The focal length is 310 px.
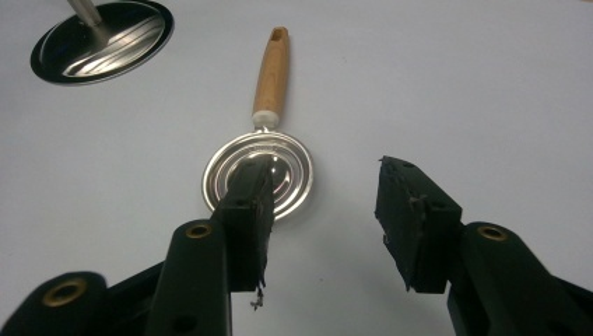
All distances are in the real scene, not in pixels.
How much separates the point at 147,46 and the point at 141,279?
0.30 metres

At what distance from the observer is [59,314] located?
2.00 inches

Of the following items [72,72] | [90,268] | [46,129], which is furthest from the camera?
[72,72]

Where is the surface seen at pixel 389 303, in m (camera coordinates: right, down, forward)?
(0.050, 0.072, 0.161)

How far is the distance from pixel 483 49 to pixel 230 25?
244 millimetres

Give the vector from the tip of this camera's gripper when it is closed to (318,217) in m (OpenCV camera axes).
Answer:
(0.005, 0.025, 0.078)

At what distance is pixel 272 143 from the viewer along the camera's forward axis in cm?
21.3

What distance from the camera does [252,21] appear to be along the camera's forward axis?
1.047 feet

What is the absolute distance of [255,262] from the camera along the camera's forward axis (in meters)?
0.08

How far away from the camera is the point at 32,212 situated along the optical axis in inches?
8.30

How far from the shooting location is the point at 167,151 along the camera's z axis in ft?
0.76

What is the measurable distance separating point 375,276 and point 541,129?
163mm

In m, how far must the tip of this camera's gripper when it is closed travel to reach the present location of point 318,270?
0.08

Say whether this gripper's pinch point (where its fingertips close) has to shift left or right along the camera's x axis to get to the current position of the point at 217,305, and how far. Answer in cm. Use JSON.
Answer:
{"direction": "left", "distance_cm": 2.2}

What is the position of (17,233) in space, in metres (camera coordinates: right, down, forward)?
(-0.187, 0.044, 0.203)

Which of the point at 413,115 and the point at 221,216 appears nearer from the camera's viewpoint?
the point at 221,216

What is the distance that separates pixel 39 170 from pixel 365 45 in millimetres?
290

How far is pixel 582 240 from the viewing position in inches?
6.72

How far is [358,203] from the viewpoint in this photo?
0.637 ft

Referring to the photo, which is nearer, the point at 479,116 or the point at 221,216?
the point at 221,216

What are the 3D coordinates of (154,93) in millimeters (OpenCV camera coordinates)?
(-126, -66, 270)

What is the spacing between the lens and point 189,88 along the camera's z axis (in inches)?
10.60

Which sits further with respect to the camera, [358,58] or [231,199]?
[358,58]

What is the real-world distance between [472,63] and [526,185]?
11.9cm

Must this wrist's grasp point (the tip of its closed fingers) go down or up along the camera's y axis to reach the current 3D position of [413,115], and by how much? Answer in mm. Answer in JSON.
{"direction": "up", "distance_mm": 46}

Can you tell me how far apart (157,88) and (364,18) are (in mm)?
212

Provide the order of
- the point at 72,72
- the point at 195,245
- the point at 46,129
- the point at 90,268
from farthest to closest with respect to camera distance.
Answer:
the point at 72,72 → the point at 46,129 → the point at 90,268 → the point at 195,245
